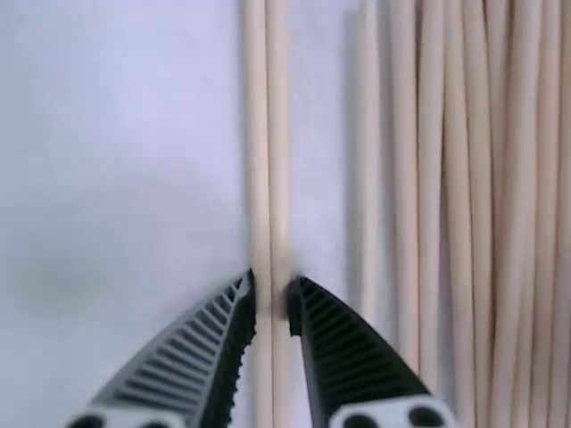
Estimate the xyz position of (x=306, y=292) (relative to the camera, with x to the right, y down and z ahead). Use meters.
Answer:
(0.006, 0.023, 0.120)

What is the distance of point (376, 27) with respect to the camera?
0.407 ft

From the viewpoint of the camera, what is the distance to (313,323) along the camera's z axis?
0.106 meters

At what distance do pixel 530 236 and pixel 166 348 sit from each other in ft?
0.391

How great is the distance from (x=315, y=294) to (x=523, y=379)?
0.094 meters

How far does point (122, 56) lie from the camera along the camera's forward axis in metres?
0.118

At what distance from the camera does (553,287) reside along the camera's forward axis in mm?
139

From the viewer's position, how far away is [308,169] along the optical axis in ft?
0.441

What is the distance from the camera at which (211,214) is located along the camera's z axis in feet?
0.435

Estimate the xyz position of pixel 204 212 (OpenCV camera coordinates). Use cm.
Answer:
(-2.7, -0.1, 13.2)

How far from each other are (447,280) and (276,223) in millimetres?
68

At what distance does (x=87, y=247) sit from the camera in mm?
134

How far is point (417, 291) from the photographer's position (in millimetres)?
143

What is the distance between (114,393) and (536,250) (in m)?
0.135

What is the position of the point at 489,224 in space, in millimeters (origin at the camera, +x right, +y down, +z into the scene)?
(70, 3, 139)

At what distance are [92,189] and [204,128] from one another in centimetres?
4.1

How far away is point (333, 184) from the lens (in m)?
0.136

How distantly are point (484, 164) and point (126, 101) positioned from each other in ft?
0.379
